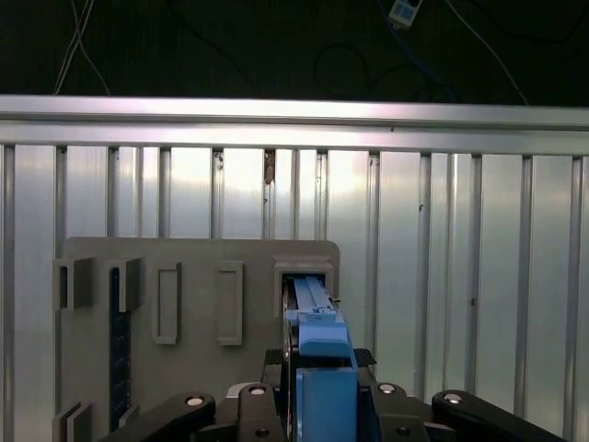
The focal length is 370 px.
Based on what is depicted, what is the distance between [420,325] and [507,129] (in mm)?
166

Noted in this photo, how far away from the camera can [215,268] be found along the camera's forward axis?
0.27 meters

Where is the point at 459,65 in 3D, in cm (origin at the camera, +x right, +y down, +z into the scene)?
(50.9, -48.4, 110.1)

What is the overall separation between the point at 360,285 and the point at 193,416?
197 millimetres

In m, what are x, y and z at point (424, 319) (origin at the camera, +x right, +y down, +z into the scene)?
(0.103, 0.073, 0.284)

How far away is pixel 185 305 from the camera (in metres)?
0.27

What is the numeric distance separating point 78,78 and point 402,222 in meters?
1.19

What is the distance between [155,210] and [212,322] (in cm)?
9.5

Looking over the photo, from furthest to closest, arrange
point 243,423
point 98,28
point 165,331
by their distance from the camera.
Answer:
point 98,28
point 165,331
point 243,423

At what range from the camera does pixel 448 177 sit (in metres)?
0.28

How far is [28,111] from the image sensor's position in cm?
27.5

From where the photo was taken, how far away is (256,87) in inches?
43.33

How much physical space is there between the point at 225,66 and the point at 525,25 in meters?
0.92

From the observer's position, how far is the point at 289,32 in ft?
3.59

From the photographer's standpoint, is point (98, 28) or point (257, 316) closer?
point (257, 316)

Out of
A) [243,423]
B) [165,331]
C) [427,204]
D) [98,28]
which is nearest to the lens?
[243,423]

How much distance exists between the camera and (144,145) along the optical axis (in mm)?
280

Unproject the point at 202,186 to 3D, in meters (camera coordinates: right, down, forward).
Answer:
(-0.068, -0.029, 0.279)

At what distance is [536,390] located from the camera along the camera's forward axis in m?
0.28

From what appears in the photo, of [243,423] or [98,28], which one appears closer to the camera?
[243,423]

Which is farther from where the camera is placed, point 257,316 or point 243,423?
point 257,316

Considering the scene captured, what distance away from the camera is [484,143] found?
279 millimetres
